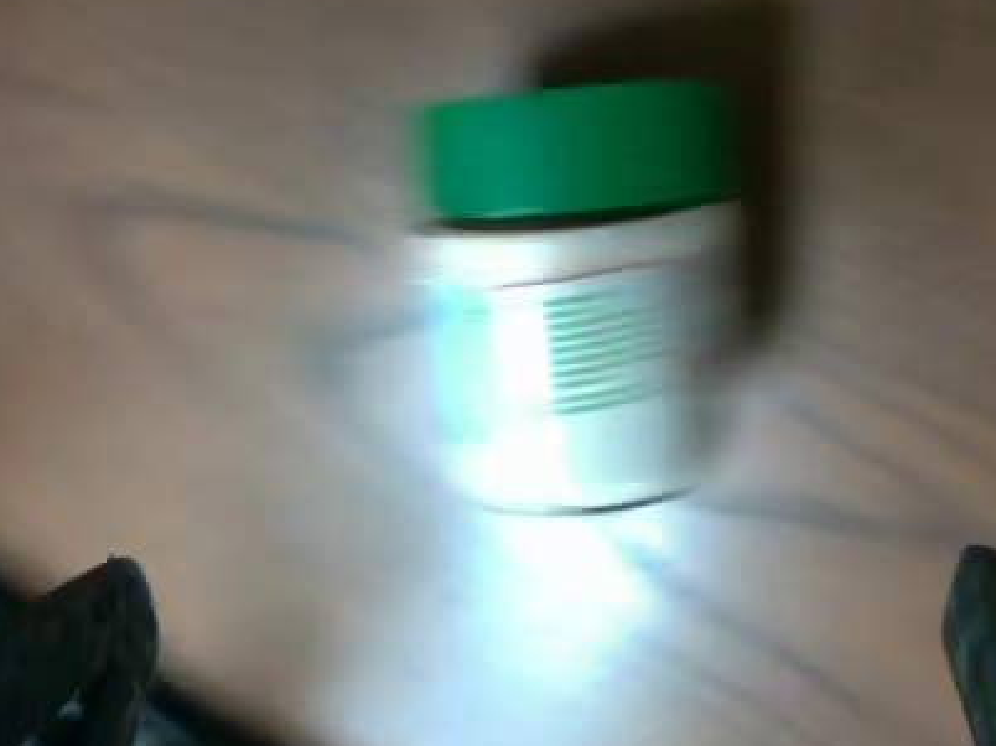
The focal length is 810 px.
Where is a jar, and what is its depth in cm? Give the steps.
Pixel: (578, 234)
Endpoints: (563, 90), (597, 508)
Span in the image = sqrt((597 - 563)**2 + (508 - 90)**2) = 419 px
Physical span ~ 8.5 cm
Depth = focal length * physical span / span in the image = 810 * 8.5 / 419 = 16.4 cm
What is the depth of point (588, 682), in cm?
25.0
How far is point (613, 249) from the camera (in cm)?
15.6
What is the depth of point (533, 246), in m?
0.155
